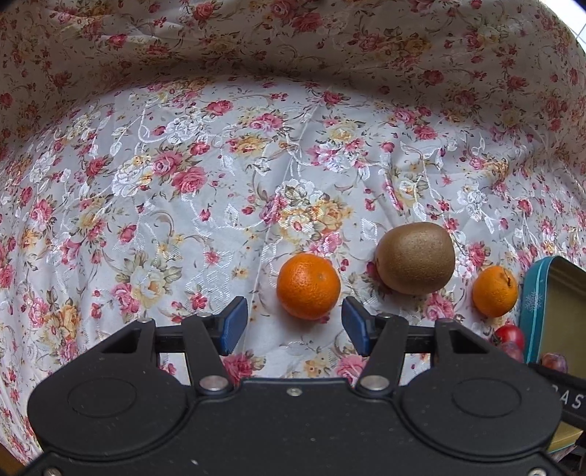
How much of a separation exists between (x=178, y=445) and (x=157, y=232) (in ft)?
0.58

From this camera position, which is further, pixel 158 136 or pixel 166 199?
pixel 158 136

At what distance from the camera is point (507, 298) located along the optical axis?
0.16 m

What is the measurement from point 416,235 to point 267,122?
164mm

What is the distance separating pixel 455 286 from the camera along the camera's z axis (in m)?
0.20

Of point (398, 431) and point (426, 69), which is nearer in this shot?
point (398, 431)

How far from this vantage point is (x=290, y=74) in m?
0.27

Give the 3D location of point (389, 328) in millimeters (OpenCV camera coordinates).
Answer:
(33, 32, 90)

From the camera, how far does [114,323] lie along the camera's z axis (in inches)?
6.26

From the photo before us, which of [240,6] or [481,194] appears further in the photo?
[481,194]

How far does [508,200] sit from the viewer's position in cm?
24.1

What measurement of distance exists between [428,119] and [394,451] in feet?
1.02

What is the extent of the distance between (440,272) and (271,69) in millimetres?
274

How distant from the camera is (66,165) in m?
0.20

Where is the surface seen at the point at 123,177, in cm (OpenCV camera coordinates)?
(-15.1, -5.4, 20.2)

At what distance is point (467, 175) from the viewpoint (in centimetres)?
23.7

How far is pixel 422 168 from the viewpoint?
9.22 inches

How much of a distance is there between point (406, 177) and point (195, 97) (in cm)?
22.4

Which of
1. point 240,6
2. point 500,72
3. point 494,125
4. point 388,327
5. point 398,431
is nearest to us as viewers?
point 398,431

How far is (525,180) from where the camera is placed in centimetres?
26.1

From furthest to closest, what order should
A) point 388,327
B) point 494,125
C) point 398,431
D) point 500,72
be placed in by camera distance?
point 494,125, point 500,72, point 388,327, point 398,431

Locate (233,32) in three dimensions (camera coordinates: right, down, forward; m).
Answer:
(-0.064, -0.213, 0.217)

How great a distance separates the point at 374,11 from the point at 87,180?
321 mm
